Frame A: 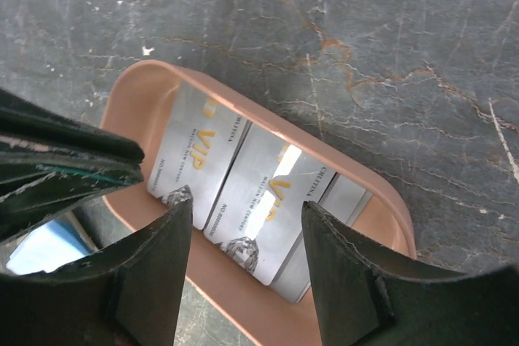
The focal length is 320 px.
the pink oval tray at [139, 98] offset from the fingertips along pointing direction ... 82mm
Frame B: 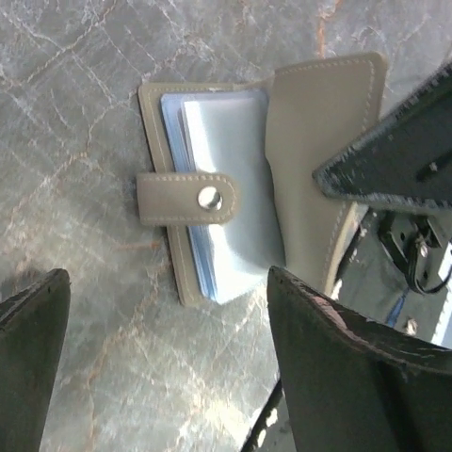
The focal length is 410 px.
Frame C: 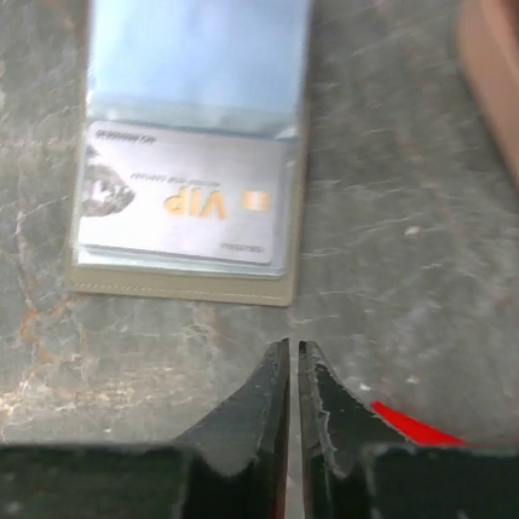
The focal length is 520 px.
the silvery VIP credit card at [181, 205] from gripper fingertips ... 112mm
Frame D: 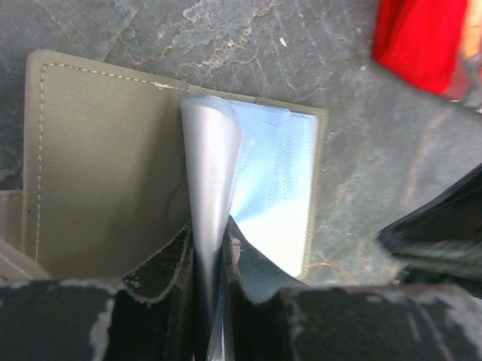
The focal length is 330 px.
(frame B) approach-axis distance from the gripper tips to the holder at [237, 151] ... 69mm
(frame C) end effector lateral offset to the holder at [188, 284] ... left by 50mm
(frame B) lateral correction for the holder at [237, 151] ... right
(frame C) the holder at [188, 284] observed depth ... 244mm
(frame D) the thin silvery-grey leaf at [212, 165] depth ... 114mm
